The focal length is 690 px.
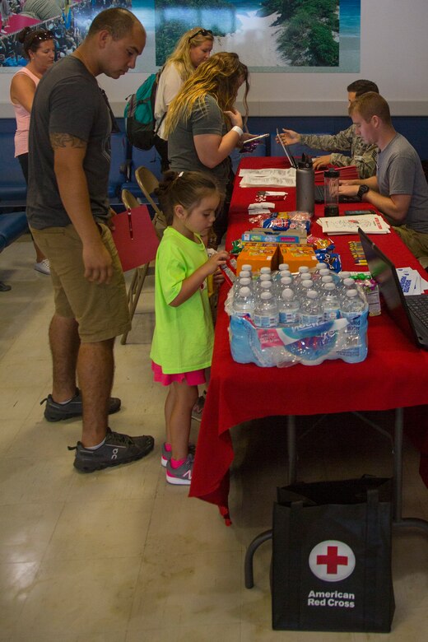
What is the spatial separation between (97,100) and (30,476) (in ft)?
4.63

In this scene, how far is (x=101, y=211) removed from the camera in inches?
102

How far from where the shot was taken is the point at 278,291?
6.22ft

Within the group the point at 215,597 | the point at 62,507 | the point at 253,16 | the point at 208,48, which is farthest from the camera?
the point at 253,16

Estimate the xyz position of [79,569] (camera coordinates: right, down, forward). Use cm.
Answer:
(-42, 77, 216)

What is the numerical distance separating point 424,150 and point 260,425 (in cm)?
415

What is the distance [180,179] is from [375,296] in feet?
2.47

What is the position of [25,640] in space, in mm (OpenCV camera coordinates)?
(-516, 878, 1906)

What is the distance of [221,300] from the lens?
2.31 m

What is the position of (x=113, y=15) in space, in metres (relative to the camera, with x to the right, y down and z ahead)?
(-0.33, -1.02, 2.31)

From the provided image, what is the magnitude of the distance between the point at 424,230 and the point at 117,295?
5.38 ft

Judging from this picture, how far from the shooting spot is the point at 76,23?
5.98m

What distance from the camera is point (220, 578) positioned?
209 cm

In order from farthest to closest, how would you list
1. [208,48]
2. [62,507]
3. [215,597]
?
[208,48] > [62,507] > [215,597]

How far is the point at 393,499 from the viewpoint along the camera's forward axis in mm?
2080

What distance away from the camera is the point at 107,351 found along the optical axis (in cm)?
264

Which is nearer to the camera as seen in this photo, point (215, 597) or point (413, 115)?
point (215, 597)

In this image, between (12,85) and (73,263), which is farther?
(12,85)

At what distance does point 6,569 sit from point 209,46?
276 centimetres

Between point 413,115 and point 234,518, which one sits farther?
point 413,115

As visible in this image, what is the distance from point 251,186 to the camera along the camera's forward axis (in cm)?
396

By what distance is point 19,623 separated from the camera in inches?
77.4

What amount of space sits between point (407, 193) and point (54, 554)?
2.20m
